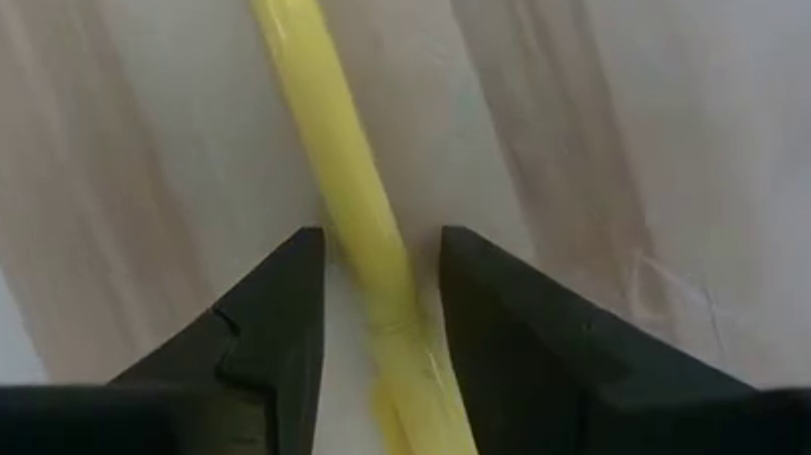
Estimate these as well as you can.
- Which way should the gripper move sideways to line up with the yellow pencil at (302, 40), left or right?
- Left
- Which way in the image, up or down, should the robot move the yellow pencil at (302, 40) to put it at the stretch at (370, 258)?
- Down
